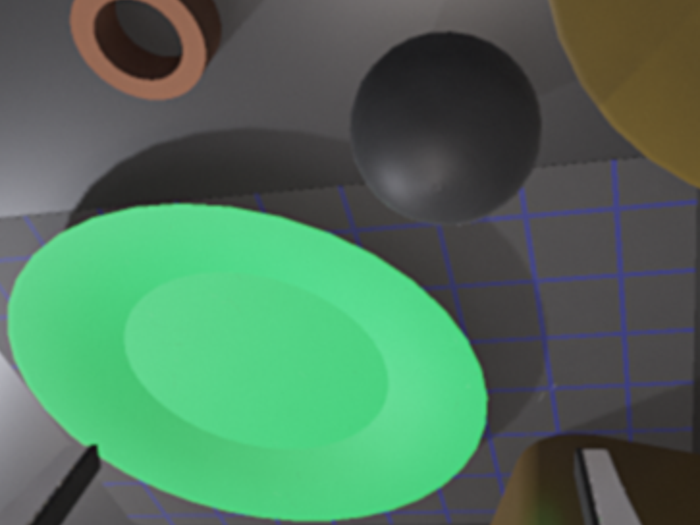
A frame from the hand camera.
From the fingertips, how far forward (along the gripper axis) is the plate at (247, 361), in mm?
About 237 mm.
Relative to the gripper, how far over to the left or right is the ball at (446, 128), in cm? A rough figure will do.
2 cm right, more or less.
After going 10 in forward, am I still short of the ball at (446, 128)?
No
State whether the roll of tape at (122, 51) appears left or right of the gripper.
The roll of tape at (122, 51)? left.
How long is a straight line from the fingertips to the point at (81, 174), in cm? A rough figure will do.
About 25 cm straight-line.
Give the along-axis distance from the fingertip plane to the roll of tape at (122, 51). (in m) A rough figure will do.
About 0.17 m along the axis.
